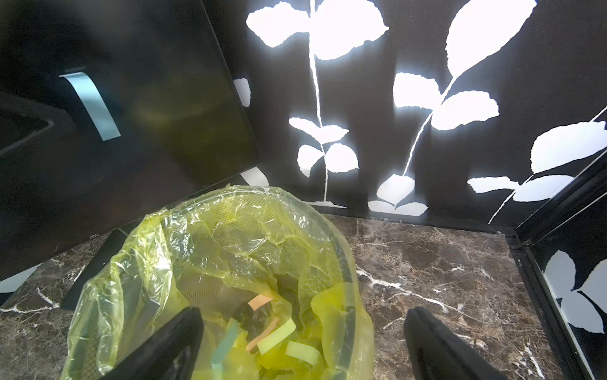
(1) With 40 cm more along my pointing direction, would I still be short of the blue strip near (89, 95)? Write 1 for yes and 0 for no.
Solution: 0
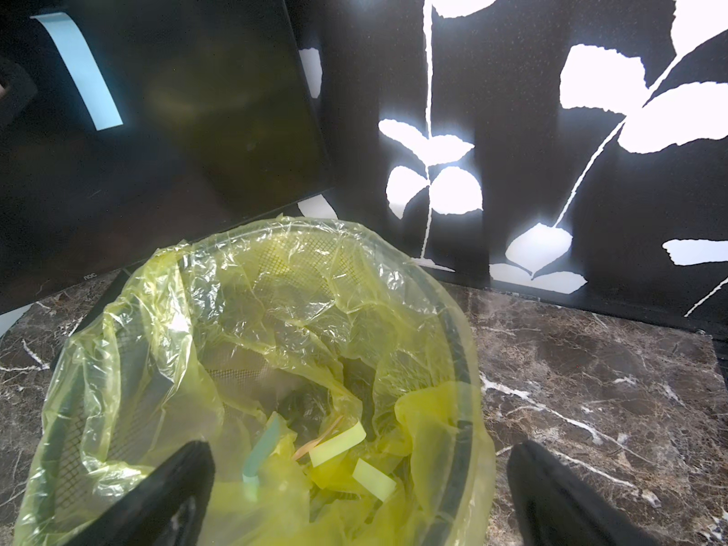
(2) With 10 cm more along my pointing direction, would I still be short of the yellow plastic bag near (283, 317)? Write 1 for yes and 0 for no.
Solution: 1
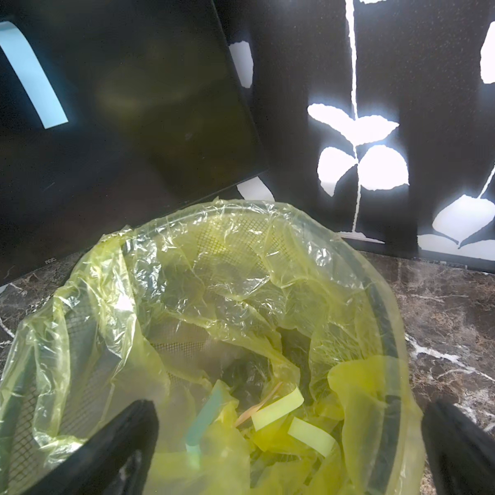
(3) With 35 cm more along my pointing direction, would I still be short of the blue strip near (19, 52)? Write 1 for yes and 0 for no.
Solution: 0
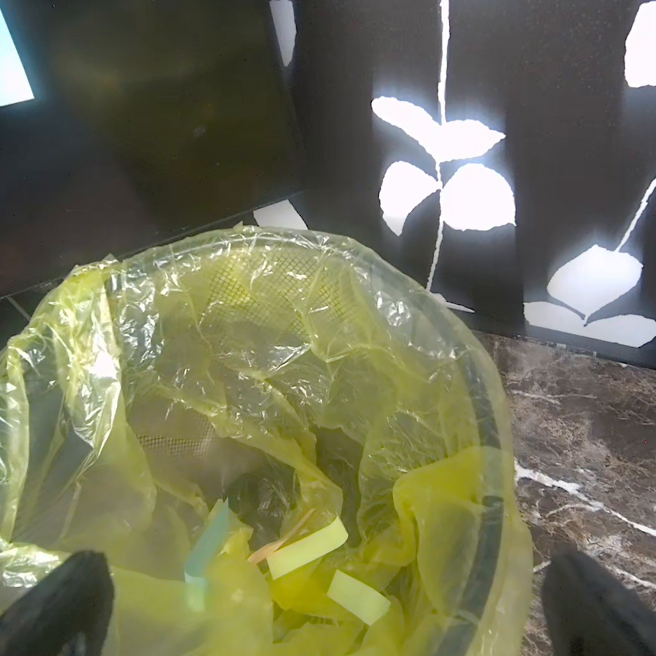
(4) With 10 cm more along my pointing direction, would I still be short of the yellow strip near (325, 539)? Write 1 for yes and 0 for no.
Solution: 1
